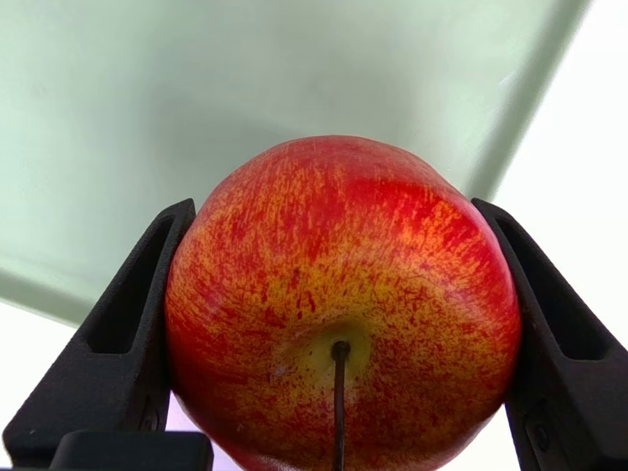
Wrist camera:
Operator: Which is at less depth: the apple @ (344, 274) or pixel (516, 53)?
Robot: The apple @ (344, 274) is the nearer one.
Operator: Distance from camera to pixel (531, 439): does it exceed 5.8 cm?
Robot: yep
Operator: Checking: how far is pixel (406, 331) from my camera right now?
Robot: Its depth is about 3.1 in.
